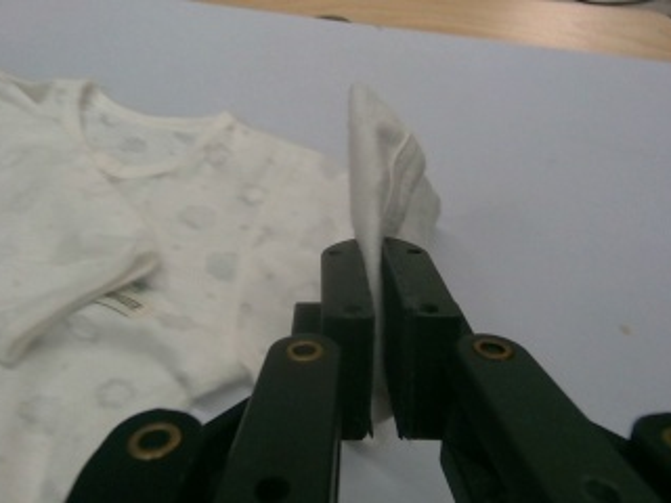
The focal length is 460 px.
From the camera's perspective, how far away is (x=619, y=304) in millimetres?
190

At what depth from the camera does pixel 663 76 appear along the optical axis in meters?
0.27

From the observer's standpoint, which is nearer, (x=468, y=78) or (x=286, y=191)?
(x=286, y=191)

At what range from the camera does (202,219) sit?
0.752ft

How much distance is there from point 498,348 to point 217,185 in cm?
19.5

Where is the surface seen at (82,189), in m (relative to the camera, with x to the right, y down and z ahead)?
(-0.131, -0.032, 0.233)

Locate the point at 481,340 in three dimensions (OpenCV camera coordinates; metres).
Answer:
(0.024, 0.015, 0.076)

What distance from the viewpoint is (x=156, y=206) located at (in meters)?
0.24

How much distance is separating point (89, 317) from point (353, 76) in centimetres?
20.7

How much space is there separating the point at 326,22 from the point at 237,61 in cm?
7.3

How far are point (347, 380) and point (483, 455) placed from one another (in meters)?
0.03

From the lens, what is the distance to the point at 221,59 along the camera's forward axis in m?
0.31

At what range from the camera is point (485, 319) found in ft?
0.62

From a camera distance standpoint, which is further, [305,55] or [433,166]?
[305,55]

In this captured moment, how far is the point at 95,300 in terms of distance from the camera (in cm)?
19.5

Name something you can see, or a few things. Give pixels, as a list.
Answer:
- sleeve [388, 179]

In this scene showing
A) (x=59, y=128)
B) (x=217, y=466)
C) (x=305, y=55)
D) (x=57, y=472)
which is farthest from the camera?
(x=305, y=55)

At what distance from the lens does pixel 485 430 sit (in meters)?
0.06
